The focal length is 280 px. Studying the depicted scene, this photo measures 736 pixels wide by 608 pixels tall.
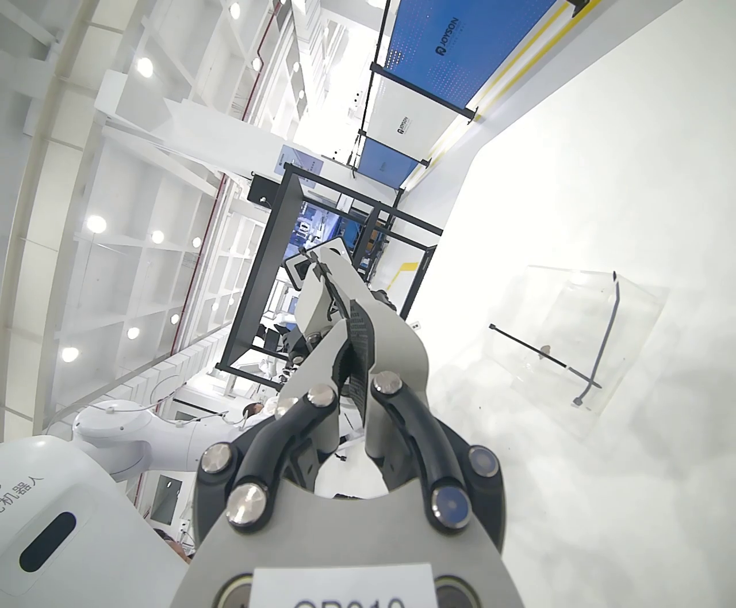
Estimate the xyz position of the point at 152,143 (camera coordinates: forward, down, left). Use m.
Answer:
(2.903, -1.773, 2.233)

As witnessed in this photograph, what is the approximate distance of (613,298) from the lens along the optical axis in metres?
0.21

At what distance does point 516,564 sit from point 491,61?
2414mm

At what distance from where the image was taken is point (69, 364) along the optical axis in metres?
3.05

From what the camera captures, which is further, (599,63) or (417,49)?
(417,49)

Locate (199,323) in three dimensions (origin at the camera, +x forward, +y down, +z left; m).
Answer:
(5.261, 0.348, 2.988)

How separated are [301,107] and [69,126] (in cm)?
377.0

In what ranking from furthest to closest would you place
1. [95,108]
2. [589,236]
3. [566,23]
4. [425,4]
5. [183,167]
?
[183,167] > [95,108] > [425,4] > [566,23] > [589,236]

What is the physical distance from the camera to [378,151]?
2.77 m

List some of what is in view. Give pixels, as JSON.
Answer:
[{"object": "clear tray", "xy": [632, 299]}]

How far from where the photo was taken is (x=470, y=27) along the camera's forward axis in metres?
1.52

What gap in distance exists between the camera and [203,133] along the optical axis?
9.528 feet

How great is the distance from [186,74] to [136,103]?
1.01 metres

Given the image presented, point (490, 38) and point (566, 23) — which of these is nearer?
point (566, 23)

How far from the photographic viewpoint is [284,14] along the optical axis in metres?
4.14

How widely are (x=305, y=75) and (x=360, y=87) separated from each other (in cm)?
100.1

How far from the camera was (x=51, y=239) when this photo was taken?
221.9cm

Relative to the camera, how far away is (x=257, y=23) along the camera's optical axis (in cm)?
381.2
